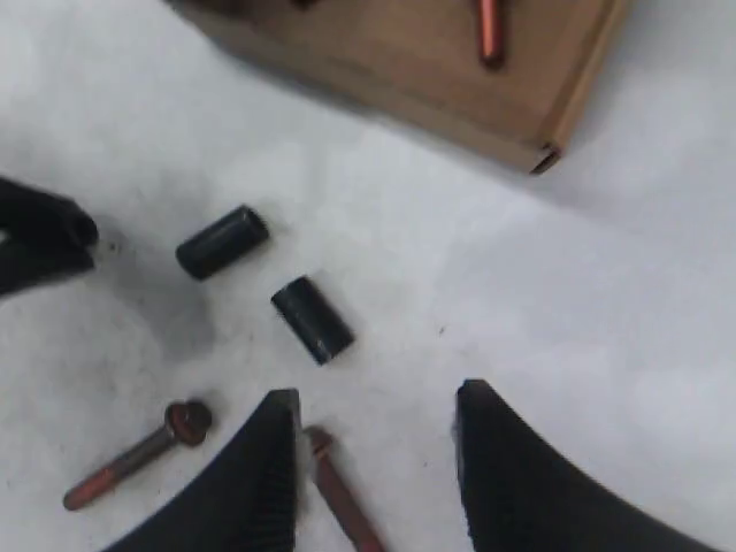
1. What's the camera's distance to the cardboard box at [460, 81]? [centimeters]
Approximately 21.9 cm.
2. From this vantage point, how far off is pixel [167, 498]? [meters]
Roughly 0.234 m.
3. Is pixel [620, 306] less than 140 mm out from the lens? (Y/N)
N
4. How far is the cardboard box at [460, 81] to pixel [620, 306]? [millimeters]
About 105 mm, straight-line.
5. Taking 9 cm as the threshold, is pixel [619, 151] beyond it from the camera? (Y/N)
Y
